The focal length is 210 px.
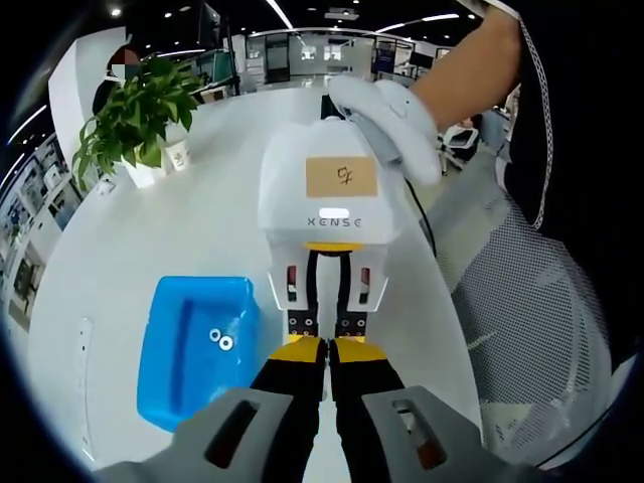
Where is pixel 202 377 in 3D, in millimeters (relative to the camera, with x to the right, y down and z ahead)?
(-134, 145, 167)

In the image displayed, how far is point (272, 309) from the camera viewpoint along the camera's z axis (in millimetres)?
231

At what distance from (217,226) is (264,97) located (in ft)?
3.794

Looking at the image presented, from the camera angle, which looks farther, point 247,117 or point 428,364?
point 247,117

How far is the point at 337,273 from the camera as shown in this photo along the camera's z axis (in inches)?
10.42

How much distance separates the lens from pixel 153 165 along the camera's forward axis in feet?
1.107

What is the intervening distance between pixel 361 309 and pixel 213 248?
0.241 meters

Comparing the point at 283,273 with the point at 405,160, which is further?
the point at 283,273

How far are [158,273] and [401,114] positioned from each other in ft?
1.164

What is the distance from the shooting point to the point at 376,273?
0.146 m

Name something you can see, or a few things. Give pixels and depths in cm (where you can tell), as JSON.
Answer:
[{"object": "potted plant", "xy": [136, 121]}, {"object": "blue container", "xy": [172, 373], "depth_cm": 15.9}]

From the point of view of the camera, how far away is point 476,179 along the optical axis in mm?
236

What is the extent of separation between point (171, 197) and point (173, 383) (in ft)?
1.248

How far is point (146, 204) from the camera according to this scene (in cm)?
36.2

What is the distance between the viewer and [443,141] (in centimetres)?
157.7

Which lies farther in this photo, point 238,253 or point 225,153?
point 225,153

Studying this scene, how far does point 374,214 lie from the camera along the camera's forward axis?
3.09 inches

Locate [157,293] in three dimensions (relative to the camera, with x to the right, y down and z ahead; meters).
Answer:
(-0.188, 0.056, 0.177)
